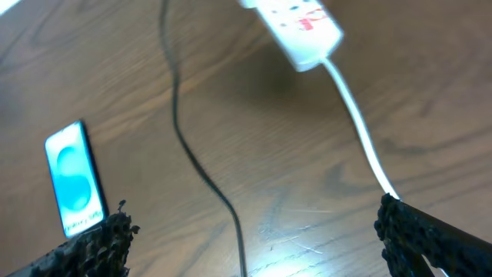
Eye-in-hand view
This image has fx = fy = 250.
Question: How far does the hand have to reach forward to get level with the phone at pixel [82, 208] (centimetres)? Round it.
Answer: 20 centimetres.

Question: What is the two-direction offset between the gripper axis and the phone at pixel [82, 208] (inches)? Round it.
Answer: 9 inches left, then 7 inches down.

